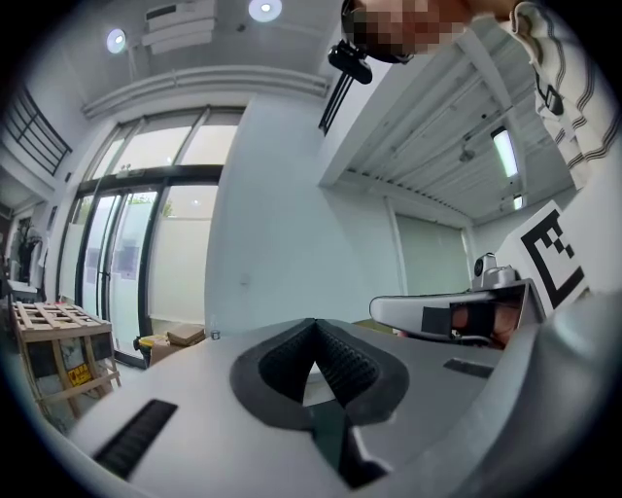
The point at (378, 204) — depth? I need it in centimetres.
roughly 203.7 cm
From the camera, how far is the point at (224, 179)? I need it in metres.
roughly 1.385 m
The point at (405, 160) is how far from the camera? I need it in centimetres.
roughly 160.5 cm
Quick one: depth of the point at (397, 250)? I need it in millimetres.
roughly 1937 mm
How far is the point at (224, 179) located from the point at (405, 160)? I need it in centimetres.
roughly 225.7 cm
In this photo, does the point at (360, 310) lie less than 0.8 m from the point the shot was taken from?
no
